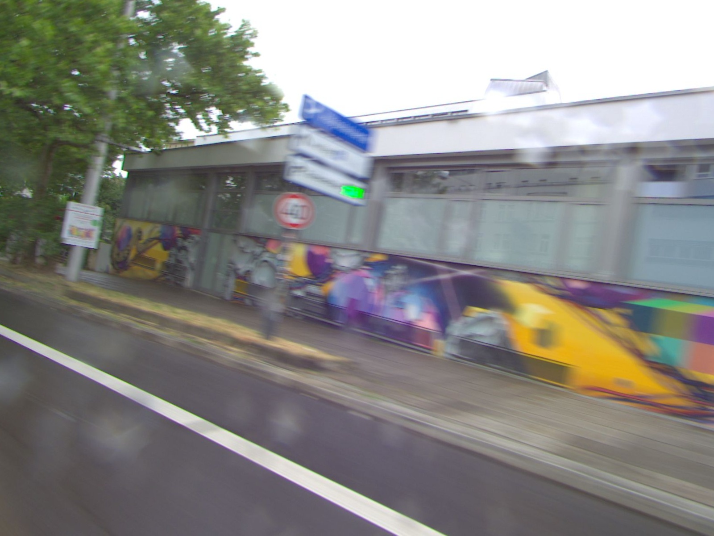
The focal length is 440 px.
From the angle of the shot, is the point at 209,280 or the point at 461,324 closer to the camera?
the point at 461,324

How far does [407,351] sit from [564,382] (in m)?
3.65

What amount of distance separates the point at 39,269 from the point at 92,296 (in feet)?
17.1

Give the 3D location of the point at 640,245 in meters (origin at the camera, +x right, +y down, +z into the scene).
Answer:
(5.46, -0.42, 8.21)

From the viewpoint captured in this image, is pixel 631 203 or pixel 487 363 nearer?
pixel 631 203

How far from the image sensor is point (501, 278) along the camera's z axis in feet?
31.8

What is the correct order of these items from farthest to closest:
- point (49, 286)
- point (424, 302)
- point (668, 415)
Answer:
point (49, 286)
point (424, 302)
point (668, 415)

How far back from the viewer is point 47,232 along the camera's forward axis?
14.2 m

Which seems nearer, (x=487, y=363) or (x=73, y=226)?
(x=487, y=363)

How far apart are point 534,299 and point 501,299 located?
0.73m

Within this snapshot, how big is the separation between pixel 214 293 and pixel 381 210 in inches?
350

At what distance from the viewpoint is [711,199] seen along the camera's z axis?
25.5ft

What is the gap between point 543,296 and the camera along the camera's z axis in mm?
9018

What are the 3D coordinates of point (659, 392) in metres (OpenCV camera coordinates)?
(5.31, 2.10, 7.41)

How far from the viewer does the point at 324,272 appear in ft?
44.7

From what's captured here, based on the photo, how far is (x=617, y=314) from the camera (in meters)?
8.01

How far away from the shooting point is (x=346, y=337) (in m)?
11.8

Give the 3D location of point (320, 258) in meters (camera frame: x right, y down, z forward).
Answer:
(-1.13, -0.27, 13.82)

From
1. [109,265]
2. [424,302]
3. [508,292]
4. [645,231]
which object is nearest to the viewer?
[645,231]

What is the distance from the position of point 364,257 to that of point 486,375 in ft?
16.9

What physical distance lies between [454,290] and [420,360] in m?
2.02

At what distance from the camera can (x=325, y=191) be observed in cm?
784

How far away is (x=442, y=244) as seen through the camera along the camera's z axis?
11194mm
